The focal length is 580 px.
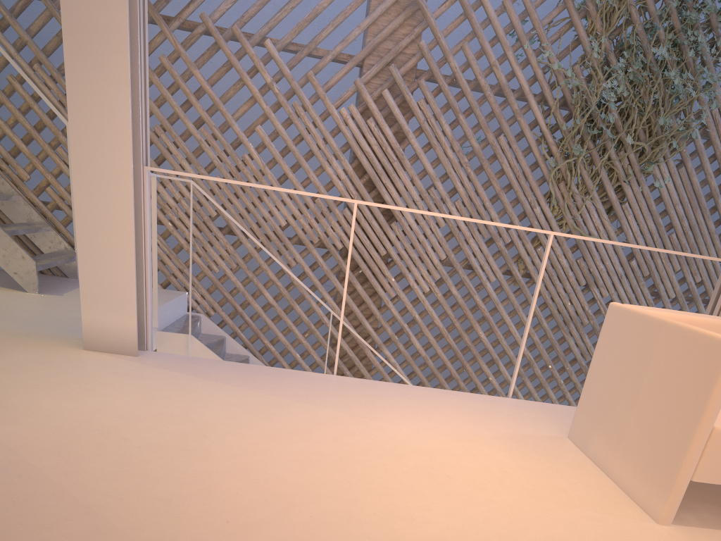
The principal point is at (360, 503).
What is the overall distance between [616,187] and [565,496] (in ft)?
8.61

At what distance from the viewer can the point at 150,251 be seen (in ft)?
5.49

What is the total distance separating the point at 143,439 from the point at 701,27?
128 inches

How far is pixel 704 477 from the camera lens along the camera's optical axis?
3.50 ft

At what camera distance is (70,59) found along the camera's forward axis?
1.35 m

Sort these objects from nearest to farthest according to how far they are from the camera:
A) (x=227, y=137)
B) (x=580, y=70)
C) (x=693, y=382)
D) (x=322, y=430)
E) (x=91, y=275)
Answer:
1. (x=693, y=382)
2. (x=322, y=430)
3. (x=91, y=275)
4. (x=580, y=70)
5. (x=227, y=137)

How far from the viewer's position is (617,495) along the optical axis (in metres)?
1.22

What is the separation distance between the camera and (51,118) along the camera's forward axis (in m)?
2.53

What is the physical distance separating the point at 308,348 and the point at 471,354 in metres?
2.02

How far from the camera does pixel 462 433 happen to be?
4.75 feet

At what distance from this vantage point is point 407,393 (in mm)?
1723

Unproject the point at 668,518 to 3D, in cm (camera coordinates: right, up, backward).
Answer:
(59, -3, -110)

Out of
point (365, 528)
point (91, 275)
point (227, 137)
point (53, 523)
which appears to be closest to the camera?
point (53, 523)

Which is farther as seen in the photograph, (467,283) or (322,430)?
(467,283)

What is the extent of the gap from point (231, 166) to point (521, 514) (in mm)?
2404

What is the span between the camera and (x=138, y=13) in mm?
1385

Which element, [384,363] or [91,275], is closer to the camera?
[91,275]

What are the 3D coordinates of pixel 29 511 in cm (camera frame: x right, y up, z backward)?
(-48, -1, -84)

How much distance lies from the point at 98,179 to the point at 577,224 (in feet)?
8.00

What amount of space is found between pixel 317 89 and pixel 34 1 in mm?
2469

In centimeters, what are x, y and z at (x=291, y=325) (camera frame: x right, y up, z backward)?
(-36, 93, -302)

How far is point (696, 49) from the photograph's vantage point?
109 inches
